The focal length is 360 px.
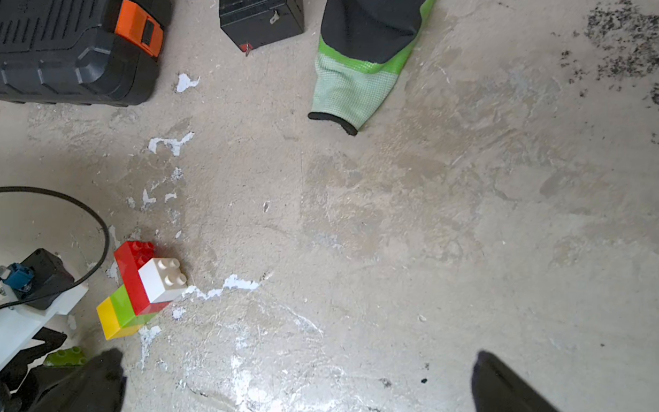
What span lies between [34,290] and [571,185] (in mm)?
396

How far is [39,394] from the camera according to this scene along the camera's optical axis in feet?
0.897

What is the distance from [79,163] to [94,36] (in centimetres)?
15.9

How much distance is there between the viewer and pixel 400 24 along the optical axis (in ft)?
0.941

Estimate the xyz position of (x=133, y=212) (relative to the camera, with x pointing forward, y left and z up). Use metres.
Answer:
(0.374, 0.214, -0.006)

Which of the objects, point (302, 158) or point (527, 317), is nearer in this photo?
point (527, 317)

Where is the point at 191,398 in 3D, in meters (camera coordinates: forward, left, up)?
(0.330, 0.125, -0.160)

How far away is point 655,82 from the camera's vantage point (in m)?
0.265

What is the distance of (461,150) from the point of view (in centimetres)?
29.3

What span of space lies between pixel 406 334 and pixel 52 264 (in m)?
0.282

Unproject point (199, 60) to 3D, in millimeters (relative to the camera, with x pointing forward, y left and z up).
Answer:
(375, 144, 151)

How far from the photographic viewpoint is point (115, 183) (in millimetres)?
386

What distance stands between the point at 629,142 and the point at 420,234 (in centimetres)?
14.8

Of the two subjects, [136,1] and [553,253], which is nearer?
[553,253]

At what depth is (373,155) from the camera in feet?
1.020

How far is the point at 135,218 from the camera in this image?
1.223ft

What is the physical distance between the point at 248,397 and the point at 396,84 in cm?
27.9

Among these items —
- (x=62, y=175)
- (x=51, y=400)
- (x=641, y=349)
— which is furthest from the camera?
(x=62, y=175)

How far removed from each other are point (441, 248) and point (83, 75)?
1.178 feet

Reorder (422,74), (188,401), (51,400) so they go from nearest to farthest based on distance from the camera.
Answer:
1. (51,400)
2. (422,74)
3. (188,401)

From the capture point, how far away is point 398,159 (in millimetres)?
305

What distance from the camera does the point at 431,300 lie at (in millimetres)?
287

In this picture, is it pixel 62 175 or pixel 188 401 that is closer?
pixel 188 401
